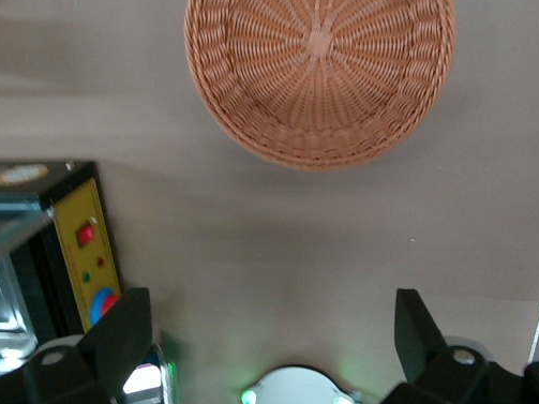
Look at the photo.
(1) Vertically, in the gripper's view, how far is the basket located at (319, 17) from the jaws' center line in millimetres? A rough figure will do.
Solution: Up 165 mm
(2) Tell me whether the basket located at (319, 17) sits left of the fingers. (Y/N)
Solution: N
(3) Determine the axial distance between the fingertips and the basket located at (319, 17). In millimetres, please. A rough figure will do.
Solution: Approx. 353 mm
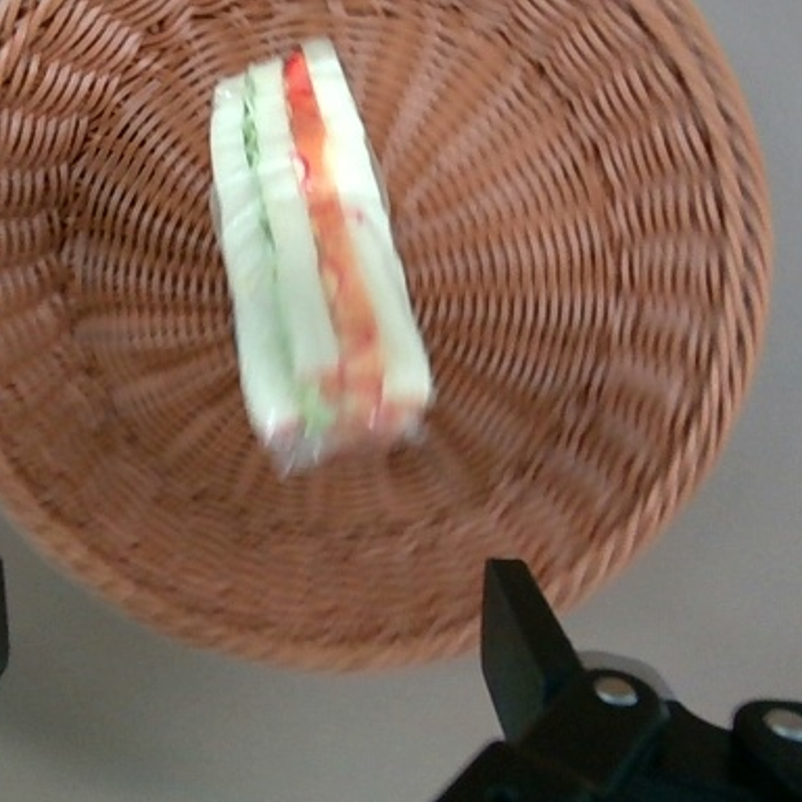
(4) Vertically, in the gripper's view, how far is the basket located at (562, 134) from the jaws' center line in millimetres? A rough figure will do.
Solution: Up 94 mm
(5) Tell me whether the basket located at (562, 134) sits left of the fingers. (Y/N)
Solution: N
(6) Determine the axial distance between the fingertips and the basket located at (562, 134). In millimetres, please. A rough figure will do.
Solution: Approx. 156 mm
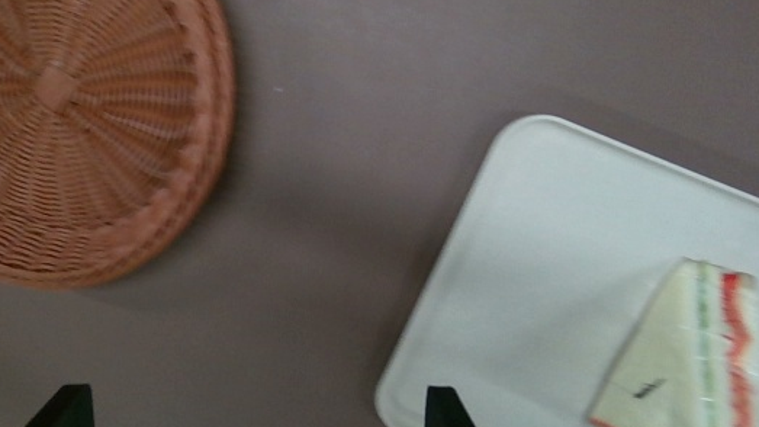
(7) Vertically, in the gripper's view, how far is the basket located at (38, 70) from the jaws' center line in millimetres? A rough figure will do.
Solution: Up 115 mm
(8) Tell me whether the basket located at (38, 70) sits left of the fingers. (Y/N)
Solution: Y
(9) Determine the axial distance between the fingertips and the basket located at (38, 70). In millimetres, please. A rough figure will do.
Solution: Approx. 291 mm
